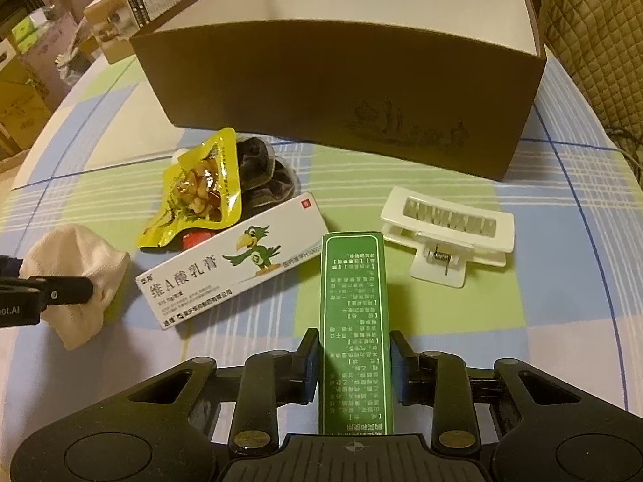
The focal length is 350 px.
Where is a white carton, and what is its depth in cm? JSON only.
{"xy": [262, 246], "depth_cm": 20.7}
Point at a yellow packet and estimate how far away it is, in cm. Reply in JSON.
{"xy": [203, 185], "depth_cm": 23.1}
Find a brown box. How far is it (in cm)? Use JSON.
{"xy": [407, 55], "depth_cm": 18.9}
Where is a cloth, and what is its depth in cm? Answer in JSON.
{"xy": [70, 249], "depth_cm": 18.8}
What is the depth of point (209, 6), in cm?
30.0
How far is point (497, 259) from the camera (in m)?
0.211
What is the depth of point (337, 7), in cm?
38.1
